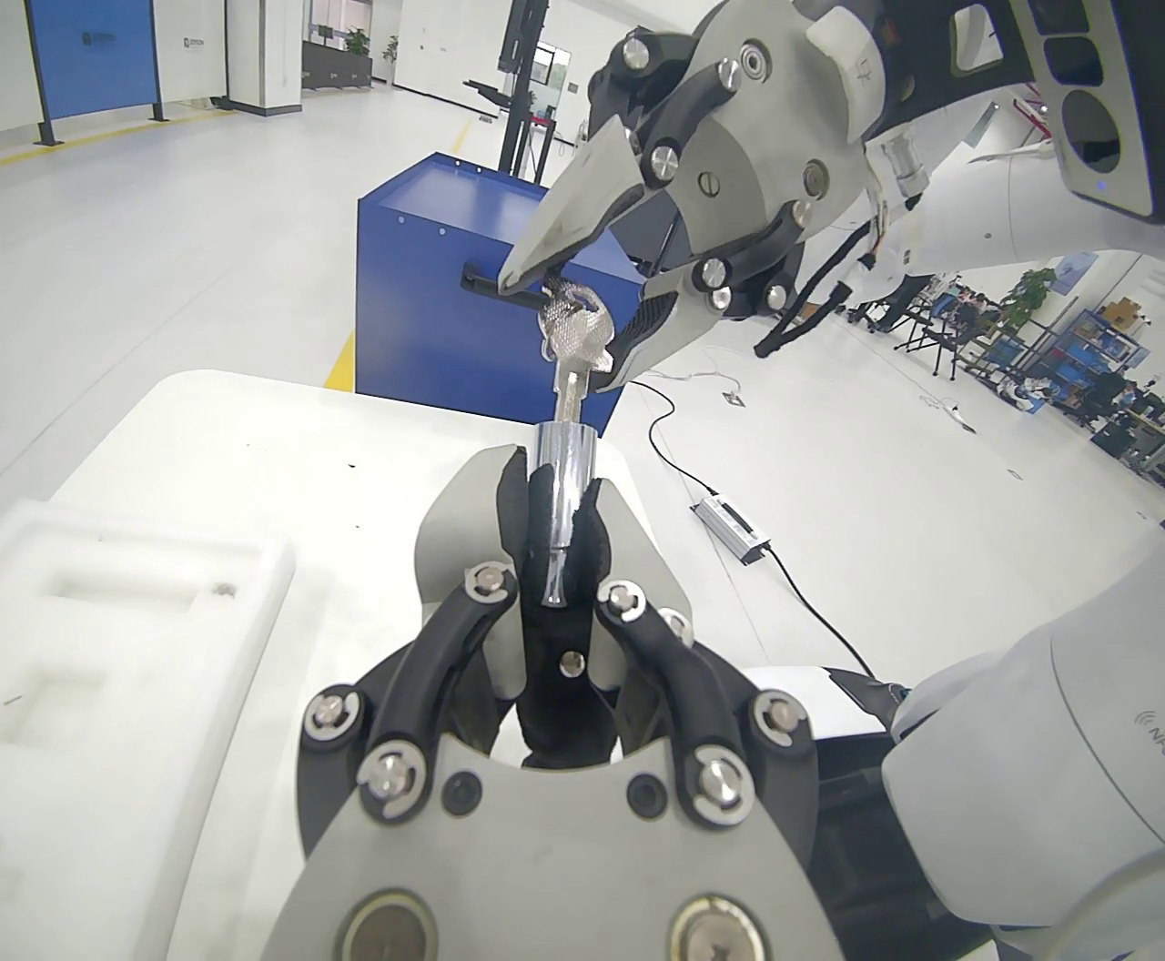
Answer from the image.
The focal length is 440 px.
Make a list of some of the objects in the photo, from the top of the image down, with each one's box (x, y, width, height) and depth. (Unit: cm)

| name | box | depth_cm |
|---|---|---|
| green potted plant | [345, 27, 25, 29] | 514.5 |
| blue metal cabinet | [355, 155, 288, 276] | 60.8 |

